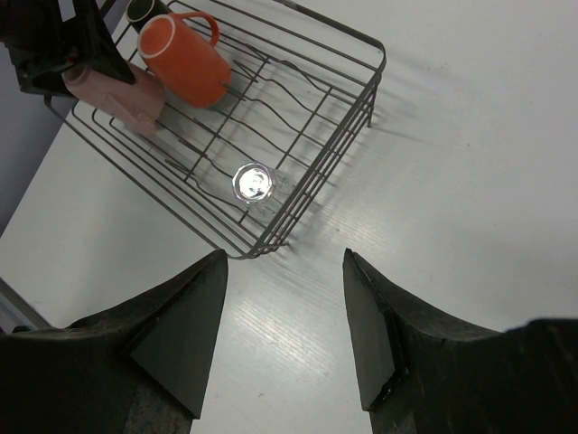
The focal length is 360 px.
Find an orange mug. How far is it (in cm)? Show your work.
Pixel: (183, 61)
Edge pixels: (151, 70), (216, 51)
Size in pixels = sqrt((216 - 151)^2 + (70 - 51)^2) = 68 px
Real size ≈ 8.5 cm
Distance = focal length * real size / size in pixels = 360 * 8.5 / 68 = 45.0 cm
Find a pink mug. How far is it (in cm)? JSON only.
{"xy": [137, 103], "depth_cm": 47.5}
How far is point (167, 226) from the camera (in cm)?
50.4
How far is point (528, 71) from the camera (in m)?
0.388
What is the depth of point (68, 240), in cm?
56.5
